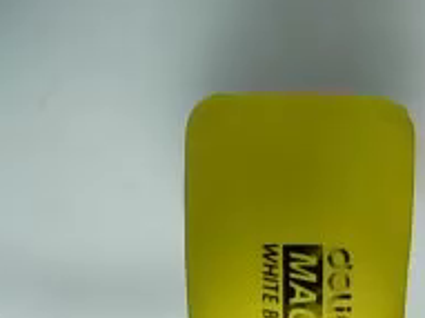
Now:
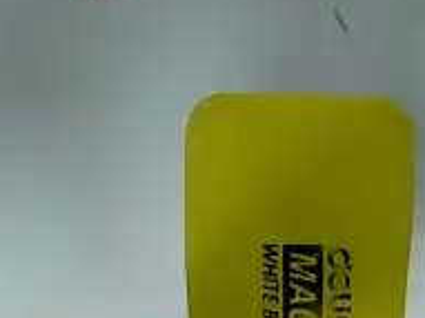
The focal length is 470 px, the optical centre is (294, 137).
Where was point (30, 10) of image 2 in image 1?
out of view
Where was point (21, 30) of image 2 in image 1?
out of view
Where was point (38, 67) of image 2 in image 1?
out of view
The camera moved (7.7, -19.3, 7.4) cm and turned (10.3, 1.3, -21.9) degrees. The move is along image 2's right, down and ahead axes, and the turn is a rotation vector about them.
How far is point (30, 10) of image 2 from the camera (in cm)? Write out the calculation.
Match in image 1: out of view, so can't triangulate
Depth ≈ 19.9 cm
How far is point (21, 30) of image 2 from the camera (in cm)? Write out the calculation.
Match in image 1: out of view, so can't triangulate
Depth ≈ 19.6 cm
